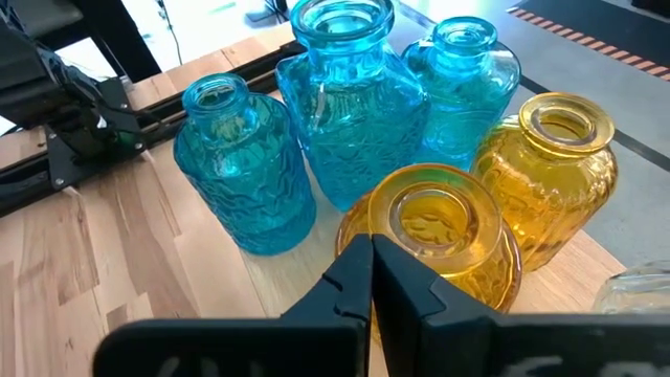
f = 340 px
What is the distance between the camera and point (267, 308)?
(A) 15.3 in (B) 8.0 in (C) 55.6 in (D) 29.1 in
(B) 8.0 in
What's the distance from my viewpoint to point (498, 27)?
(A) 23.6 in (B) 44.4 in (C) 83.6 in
(C) 83.6 in
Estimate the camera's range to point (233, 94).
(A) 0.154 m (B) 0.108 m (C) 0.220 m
(A) 0.154 m
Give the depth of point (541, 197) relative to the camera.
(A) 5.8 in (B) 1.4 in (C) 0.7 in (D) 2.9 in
(A) 5.8 in
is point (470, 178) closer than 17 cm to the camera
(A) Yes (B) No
(A) Yes
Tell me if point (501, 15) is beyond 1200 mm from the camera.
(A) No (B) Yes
(B) Yes
